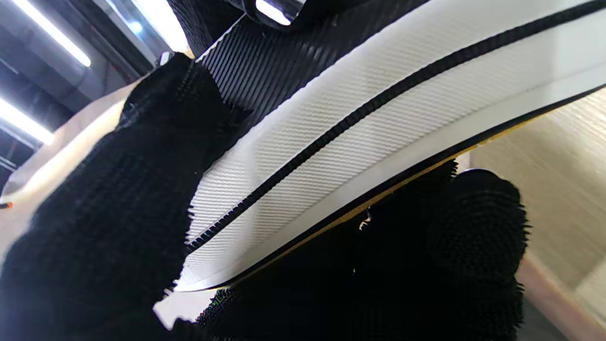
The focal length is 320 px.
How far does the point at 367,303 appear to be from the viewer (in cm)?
10.8

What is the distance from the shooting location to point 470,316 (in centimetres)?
10.1

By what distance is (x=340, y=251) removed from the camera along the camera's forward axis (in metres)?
0.12

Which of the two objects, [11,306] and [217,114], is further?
[217,114]

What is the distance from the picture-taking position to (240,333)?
10.0cm

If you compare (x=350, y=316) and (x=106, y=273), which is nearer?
(x=106, y=273)

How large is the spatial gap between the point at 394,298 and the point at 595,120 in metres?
0.20

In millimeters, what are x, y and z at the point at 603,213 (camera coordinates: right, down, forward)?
(221, 32, 246)

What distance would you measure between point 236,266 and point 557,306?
0.43 m

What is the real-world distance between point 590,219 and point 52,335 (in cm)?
34.1

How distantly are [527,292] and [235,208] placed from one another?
0.45 metres

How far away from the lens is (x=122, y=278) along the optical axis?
5.4 centimetres

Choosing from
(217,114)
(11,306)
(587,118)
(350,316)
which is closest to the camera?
(11,306)

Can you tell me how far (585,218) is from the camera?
0.27 metres

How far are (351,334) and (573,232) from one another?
0.29 meters

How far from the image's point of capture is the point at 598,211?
24.8cm

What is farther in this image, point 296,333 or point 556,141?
point 556,141

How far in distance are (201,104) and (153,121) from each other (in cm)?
1.4

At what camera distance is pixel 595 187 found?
9.44 inches

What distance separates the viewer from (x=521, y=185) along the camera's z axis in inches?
12.67

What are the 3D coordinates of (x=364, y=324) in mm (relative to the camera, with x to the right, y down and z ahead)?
(20, 50, 103)

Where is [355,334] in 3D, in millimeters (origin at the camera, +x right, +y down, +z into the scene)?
(17, 52, 102)

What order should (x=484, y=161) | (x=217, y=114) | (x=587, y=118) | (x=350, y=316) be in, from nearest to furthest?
1. (x=217, y=114)
2. (x=350, y=316)
3. (x=587, y=118)
4. (x=484, y=161)
